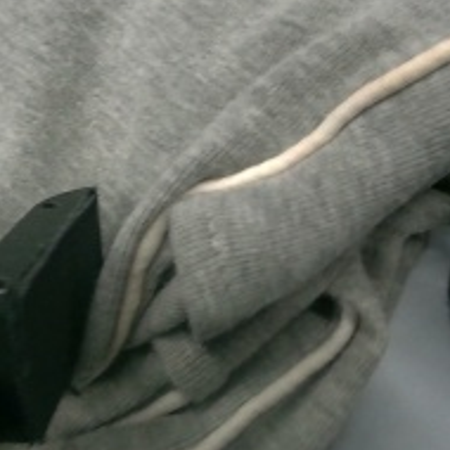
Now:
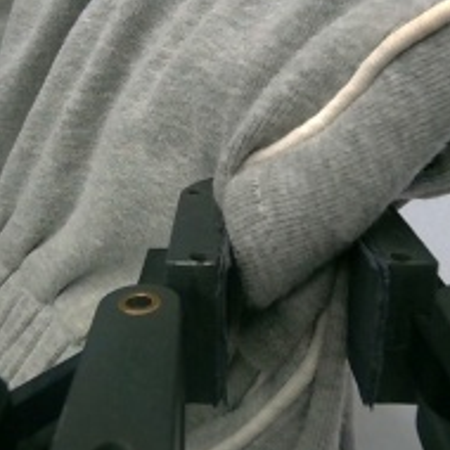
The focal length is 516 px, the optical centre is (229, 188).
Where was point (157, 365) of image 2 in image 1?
on the gripper
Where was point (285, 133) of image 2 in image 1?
moved
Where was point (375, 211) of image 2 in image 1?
on the gripper
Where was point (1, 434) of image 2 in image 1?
on the gripper
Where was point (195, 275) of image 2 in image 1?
on the gripper
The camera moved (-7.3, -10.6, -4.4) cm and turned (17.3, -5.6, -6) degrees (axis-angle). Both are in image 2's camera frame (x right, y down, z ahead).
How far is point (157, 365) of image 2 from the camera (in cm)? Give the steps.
Same point in image 1: it moves with the camera, so can't triangulate
Depth by eye ≈ 5.7 cm
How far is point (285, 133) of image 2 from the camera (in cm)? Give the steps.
Same point in image 1: it moved, so can't triangulate
Depth by eye ≈ 8.5 cm
